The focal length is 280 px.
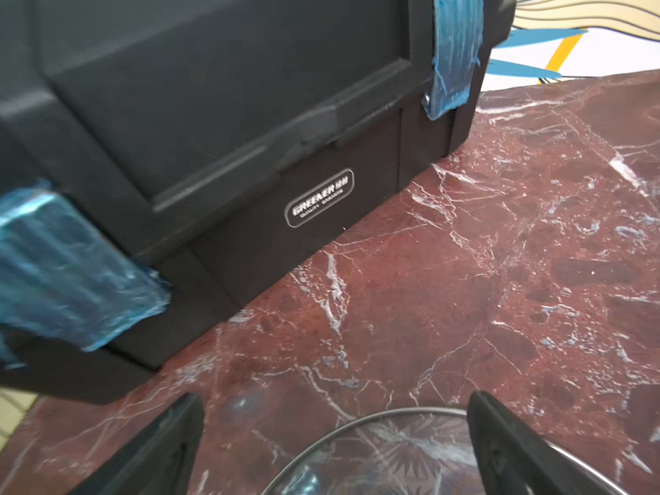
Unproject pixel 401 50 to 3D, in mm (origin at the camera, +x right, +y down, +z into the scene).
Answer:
(44, -113, 169)

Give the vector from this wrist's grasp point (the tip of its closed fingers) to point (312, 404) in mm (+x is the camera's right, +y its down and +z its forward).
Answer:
(-12, 41, 77)

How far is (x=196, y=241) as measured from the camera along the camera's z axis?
0.154m

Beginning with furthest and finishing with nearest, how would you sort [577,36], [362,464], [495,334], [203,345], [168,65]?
[577,36] > [203,345] > [495,334] > [362,464] > [168,65]

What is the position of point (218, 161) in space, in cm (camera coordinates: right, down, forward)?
(-5.6, -4.1, 14.1)

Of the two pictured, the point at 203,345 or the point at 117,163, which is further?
the point at 203,345

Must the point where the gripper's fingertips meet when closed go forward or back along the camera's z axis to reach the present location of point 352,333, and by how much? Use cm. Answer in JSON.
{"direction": "forward", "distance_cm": 9.9}

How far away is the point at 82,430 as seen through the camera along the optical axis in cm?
19.1

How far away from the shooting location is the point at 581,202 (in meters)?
0.221

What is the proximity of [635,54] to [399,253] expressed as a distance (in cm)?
39.8

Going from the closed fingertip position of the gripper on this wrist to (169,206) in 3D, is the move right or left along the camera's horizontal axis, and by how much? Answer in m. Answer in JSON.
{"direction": "left", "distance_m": 0.078}

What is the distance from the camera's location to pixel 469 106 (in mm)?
248

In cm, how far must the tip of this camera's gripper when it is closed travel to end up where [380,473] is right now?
8.3

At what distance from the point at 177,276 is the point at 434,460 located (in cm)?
16.8

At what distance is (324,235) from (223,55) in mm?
136

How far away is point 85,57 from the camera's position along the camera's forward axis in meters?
0.099

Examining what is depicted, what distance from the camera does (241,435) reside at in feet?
0.557

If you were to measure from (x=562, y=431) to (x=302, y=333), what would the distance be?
155mm

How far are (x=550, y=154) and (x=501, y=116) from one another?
0.246 feet

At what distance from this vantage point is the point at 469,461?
141 mm

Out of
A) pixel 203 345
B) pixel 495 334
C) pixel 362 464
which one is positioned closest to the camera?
pixel 362 464

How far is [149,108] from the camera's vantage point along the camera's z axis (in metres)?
0.115

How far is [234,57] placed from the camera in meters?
0.123

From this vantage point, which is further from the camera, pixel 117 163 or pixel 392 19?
pixel 392 19

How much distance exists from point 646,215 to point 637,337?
0.335 ft

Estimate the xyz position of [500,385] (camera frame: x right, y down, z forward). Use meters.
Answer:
(0.099, 0.075, 0.159)

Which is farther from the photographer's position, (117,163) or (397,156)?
(397,156)
